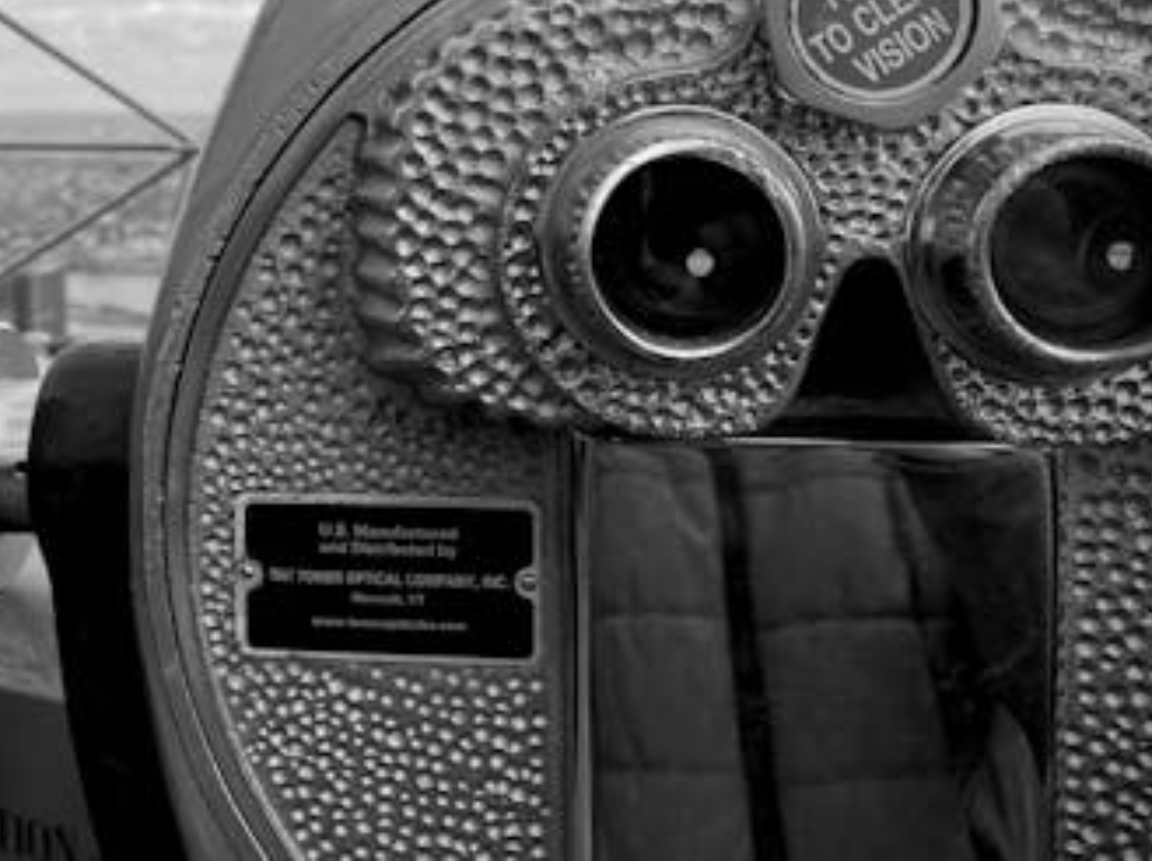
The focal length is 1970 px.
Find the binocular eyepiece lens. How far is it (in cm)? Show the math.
Pixel: (677, 239)
Edge pixels: (544, 260), (814, 218)
Size in the image = sqrt((814 - 544)^2 + (260 - 218)^2) = 273 px
Actual size ≈ 4.4 cm
Depth = focal length * actual size / size in the image = 1970 * 4.4 / 273 = 31.8 cm
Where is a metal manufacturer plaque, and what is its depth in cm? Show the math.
Pixel: (386, 579)
Edge pixels: (243, 572), (537, 586)
Size in the image = sqrt((537 - 243)^2 + (586 - 572)^2) = 294 px
Actual size ≈ 5.2 cm
Depth = focal length * actual size / size in the image = 1970 * 5.2 / 294 = 34.8 cm
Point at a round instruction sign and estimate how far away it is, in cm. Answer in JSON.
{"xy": [880, 12], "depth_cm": 32.0}
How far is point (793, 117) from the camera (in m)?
0.322
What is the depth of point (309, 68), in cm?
35.1
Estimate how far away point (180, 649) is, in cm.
34.7
